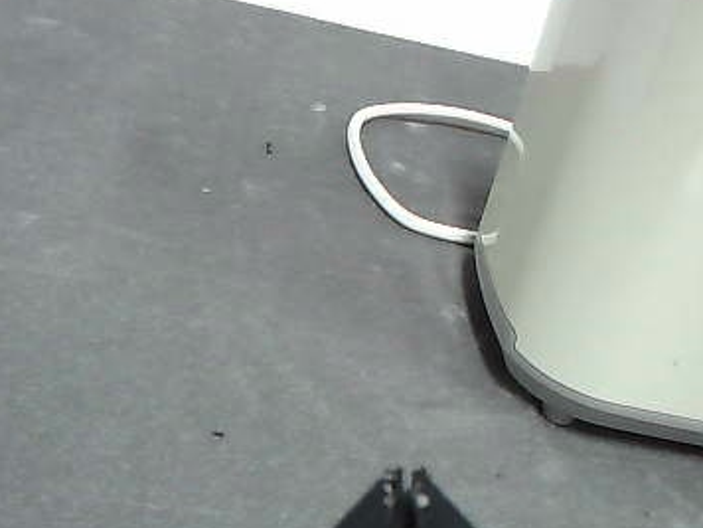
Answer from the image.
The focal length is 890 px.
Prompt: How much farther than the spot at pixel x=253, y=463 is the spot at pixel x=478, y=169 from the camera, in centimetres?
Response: About 25.5 cm.

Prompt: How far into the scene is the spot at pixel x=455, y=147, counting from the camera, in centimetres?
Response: About 58.5 cm.

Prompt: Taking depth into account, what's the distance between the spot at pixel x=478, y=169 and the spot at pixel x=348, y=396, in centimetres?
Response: About 25.5 cm.

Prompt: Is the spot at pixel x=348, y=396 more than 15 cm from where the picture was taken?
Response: Yes.

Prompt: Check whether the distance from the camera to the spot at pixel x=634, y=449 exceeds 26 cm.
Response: Yes.

